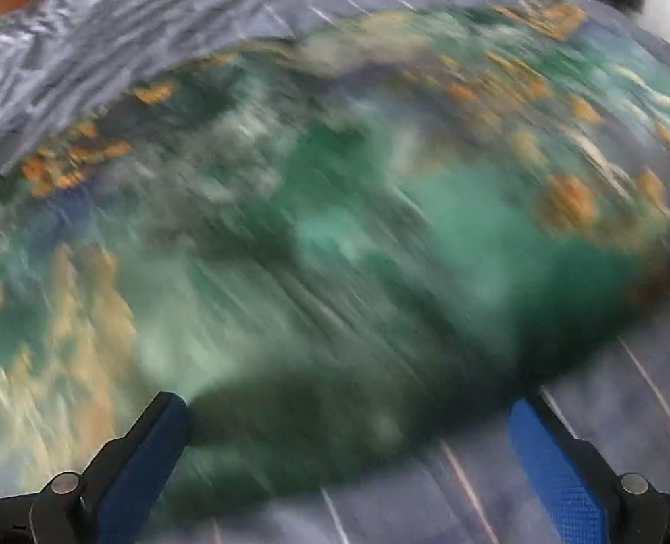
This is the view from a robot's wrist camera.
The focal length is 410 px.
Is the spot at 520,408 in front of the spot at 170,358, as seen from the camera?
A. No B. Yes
B
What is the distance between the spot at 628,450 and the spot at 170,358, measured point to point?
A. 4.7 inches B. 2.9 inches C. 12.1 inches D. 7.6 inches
D
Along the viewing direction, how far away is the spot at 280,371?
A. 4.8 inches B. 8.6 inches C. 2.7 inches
A
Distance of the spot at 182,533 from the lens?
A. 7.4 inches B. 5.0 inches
B
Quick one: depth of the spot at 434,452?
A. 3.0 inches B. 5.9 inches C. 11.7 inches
B
